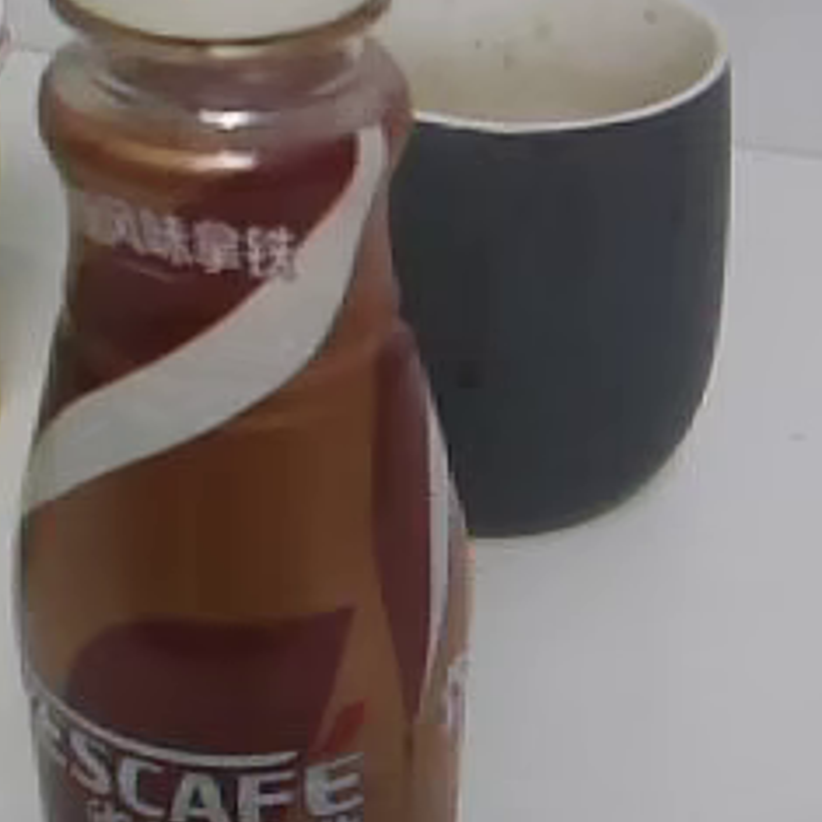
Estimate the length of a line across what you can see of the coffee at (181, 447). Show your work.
True span ≈ 4.4 cm
Opposite edges: (33, 447), (442, 447)
Span in pixels = 442 - 33 = 409 px
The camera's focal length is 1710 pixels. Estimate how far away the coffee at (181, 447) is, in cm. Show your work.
Depth = focal length * true span / span in pixels = 1710 * 4.4 / 409 = 18.4 cm
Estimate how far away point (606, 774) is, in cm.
27.8
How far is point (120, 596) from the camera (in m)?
0.18
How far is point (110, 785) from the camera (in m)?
0.20
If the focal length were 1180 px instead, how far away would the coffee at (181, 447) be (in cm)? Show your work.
Depth = focal length * true span / span in pixels = 1180 * 4.4 / 409 = 12.7 cm
